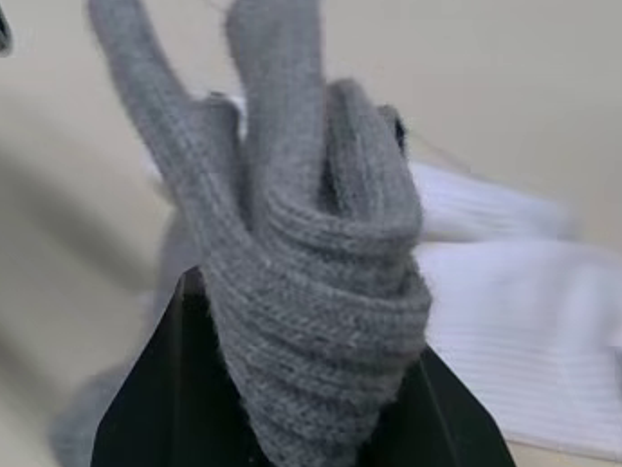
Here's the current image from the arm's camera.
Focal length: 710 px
**Question:** Give me the range from the camera to the grey socks located at 307,220. (Unit: centimeters) Roughly is fine.
**Answer:** The camera is 6 cm from the grey socks located at 307,220.

**Question:** Order the surface at 365,107 and the surface at 548,293 by distance to the camera: which is closest?
**Answer:** The surface at 365,107, by the look of it.

**Question:** quick q: the surface at 390,157 farther from cam than the surface at 442,249? (yes/no)
**Answer:** No

**Question:** How much further from the lens than the surface at 260,401 is the surface at 35,143, in centimeters? Roughly is fine.
**Answer:** Depth difference is 25 cm.

**Question:** What is the depth value of the surface at 439,170, in centimeters? Roughly is fine.
**Answer:** 35 cm or so.

**Question:** Q: distance between the surface at 439,170 and the surface at 260,401, in centimeters? Roughly is fine.
**Answer:** roughly 30 cm

